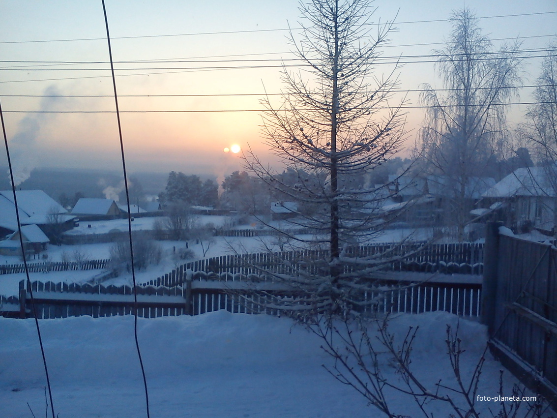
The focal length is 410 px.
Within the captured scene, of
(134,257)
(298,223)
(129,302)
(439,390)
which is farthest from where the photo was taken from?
(134,257)

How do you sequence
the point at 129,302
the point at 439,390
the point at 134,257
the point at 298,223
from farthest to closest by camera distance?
the point at 134,257 → the point at 129,302 → the point at 298,223 → the point at 439,390

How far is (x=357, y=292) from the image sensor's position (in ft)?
20.5

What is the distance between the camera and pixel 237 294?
6734mm

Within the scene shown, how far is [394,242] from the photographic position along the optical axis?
8.08 metres

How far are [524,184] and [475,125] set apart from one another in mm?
3058

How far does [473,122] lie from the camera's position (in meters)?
17.0

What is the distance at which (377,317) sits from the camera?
6059 millimetres

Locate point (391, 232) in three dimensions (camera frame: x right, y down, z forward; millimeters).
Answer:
(2393, 494, 8695)

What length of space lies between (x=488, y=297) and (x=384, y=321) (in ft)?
13.9

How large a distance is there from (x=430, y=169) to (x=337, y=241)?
1384 cm

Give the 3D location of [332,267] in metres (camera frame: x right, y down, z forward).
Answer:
(0.79, 0.87, 6.09)

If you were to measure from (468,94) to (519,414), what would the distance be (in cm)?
1569

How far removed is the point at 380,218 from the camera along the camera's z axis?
19.8 feet

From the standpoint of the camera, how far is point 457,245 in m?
11.8

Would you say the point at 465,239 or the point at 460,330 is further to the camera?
the point at 465,239

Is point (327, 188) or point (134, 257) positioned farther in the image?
point (134, 257)

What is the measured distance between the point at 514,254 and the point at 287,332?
3.16 m

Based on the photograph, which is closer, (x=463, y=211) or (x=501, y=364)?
(x=501, y=364)

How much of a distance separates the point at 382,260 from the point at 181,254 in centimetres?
1279

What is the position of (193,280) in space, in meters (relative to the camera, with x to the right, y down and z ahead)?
(-1.50, 1.27, 7.27)

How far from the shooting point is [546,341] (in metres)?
4.22

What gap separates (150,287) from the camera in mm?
7230
